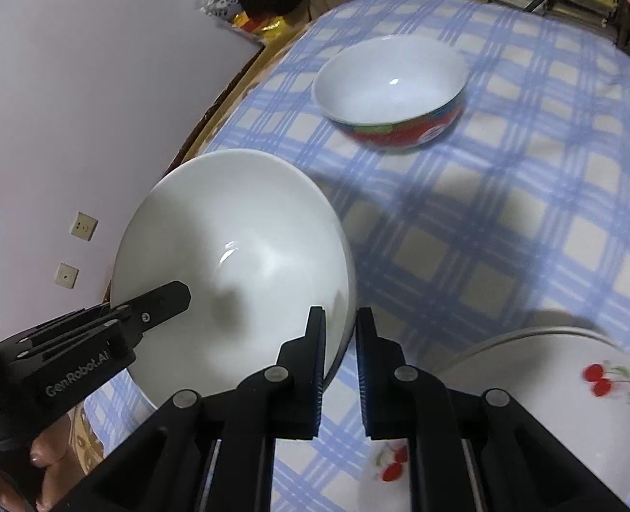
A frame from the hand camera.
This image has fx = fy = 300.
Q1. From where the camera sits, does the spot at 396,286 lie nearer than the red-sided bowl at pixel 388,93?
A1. Yes

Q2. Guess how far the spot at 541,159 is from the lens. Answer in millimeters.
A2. 155 millimeters

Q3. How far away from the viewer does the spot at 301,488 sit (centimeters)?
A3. 17.3 centimeters

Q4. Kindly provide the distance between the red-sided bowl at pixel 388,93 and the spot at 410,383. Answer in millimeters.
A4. 228 millimeters

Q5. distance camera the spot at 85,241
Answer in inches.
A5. 32.7 inches

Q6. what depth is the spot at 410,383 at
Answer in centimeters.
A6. 7.1 centimeters

